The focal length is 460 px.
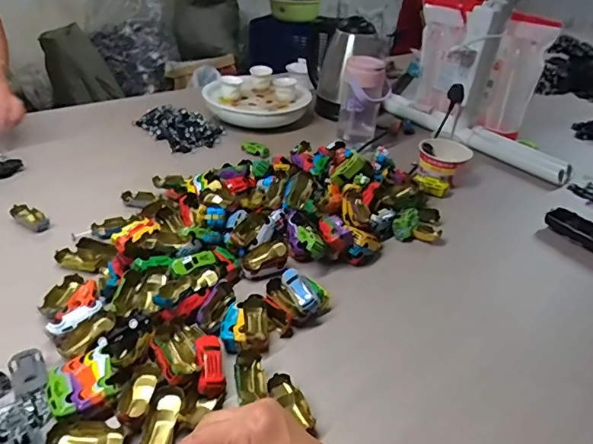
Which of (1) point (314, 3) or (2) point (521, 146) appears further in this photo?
(1) point (314, 3)

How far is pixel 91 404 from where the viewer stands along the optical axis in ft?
1.41

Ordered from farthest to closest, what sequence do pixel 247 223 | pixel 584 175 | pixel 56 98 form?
pixel 56 98 > pixel 584 175 > pixel 247 223

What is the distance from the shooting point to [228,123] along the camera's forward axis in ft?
3.42

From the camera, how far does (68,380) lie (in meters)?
0.44

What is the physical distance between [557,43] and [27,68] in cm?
211.9

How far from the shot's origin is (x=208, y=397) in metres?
0.47

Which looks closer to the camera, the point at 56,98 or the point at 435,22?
the point at 435,22

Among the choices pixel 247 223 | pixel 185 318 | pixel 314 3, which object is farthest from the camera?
pixel 314 3

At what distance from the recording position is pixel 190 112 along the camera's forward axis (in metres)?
1.02

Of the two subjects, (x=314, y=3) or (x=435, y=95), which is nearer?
(x=435, y=95)

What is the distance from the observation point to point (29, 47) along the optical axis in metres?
2.11

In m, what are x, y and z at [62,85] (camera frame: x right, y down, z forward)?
(-0.968, -0.564, 1.893)

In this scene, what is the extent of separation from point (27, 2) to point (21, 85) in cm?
37.6

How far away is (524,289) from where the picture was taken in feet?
2.32

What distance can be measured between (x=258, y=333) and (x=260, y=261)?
4.78 inches

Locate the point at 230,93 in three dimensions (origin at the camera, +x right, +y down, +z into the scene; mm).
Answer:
(-151, -294, 1044)

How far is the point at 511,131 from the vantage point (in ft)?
3.09

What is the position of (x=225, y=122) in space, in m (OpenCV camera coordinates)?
(-0.161, -0.227, 1.042)

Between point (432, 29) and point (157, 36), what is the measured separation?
171.6cm

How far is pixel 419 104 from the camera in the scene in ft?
3.56

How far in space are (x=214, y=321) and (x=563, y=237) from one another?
1.770ft

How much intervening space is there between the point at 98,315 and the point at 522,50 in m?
0.83
